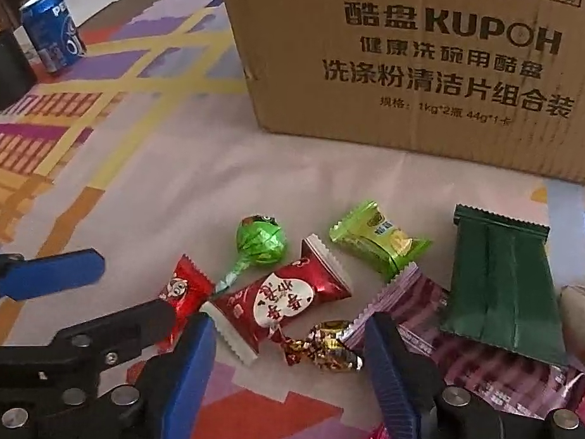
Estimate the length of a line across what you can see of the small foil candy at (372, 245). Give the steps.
Real size ≈ 2.2 cm
Endpoints: (363, 259), (391, 221)
Size in pixels = sqrt((391 - 363)^2 + (259 - 221)^2) = 47 px
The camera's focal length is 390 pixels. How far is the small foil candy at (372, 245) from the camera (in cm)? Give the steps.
Depth = focal length * real size / size in pixels = 390 * 2.2 / 47 = 18.3 cm
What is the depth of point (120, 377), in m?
0.167
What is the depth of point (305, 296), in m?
0.161
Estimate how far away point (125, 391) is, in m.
0.075
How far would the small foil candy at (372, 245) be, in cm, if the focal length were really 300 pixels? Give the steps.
Depth = focal length * real size / size in pixels = 300 * 2.2 / 47 = 14.0 cm
